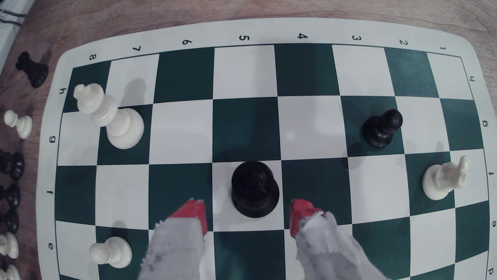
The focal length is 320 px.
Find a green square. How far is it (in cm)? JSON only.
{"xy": [306, 71], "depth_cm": 18.5}
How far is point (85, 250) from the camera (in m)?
0.155
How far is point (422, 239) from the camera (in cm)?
15.7
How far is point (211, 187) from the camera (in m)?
0.166
